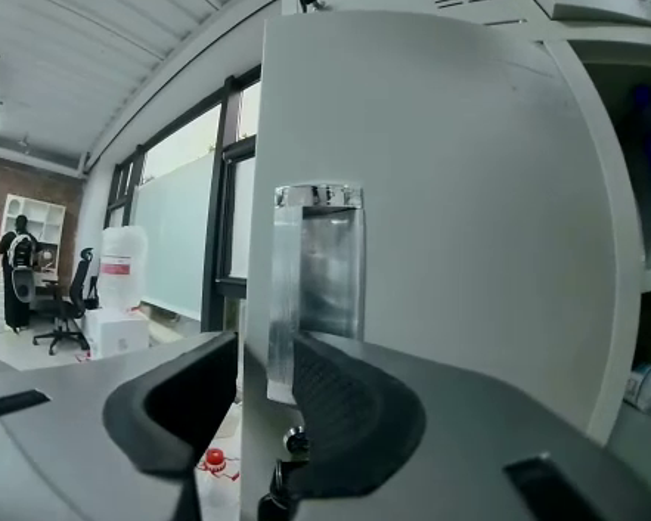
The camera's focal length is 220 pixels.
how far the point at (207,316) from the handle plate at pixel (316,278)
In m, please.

1.285 m

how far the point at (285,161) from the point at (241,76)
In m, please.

1.881 m

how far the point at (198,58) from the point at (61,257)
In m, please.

3.775 m

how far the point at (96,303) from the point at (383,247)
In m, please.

3.467 m

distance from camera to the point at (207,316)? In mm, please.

1165 mm

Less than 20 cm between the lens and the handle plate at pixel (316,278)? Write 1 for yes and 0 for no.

1

